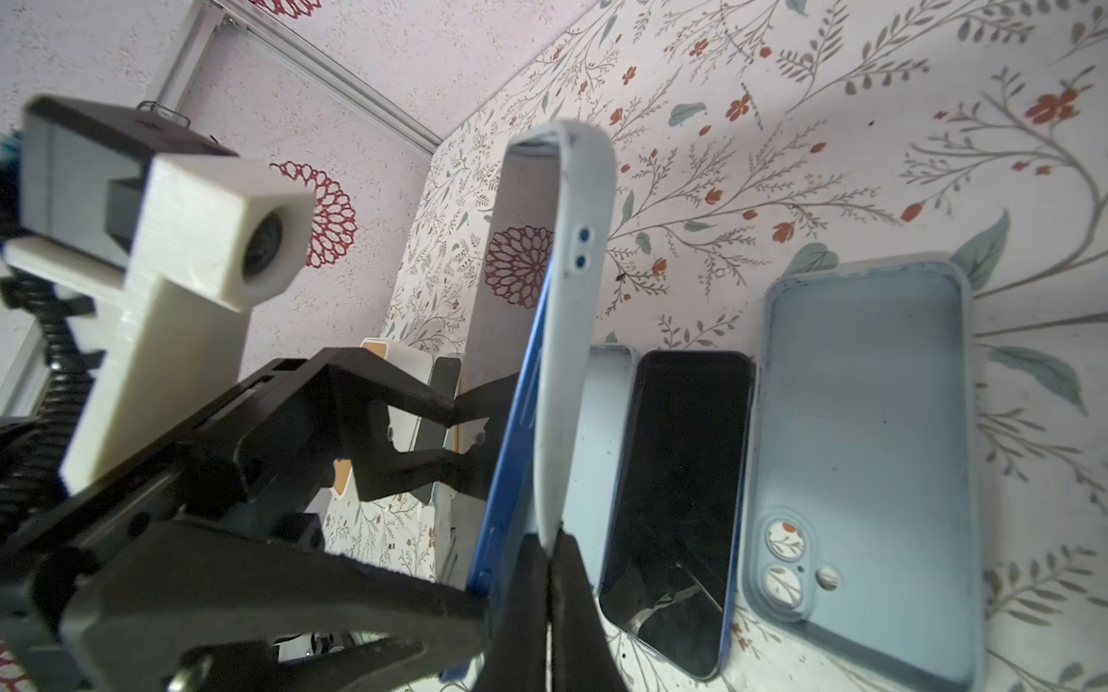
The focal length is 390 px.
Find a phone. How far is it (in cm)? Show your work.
Pixel: (667, 585)
Edges: (615, 505), (739, 518)
Apparent size = sqrt((739 - 615)**2 + (518 - 505)**2) = 125 px
Real size ~ 7.1 cm
Distance = focal length * real size / apparent size = 390 * 7.1 / 125 = 22.2 cm
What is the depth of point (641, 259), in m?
0.291
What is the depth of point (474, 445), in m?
0.160
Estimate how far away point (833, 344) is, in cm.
18.4
